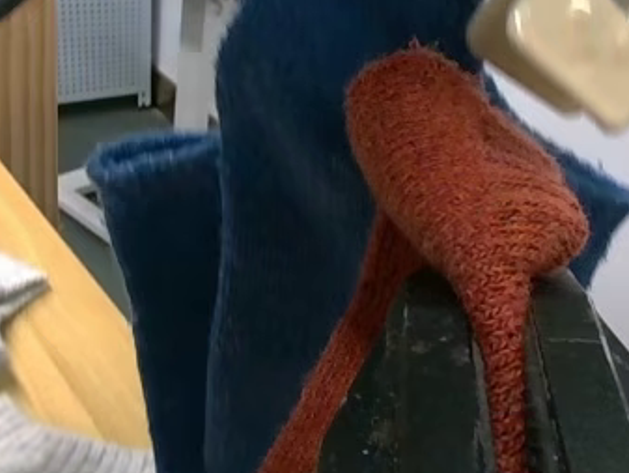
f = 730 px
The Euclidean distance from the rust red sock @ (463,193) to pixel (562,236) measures 12 mm.
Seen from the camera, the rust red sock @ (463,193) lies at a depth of 82 mm.
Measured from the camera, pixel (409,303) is 76 mm away.
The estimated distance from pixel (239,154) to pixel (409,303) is 74 mm.
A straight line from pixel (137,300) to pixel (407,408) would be 123 mm long.
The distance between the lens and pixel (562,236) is 81 mm.
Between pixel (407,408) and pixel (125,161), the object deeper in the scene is pixel (125,161).
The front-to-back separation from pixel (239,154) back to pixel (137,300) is 36 mm.
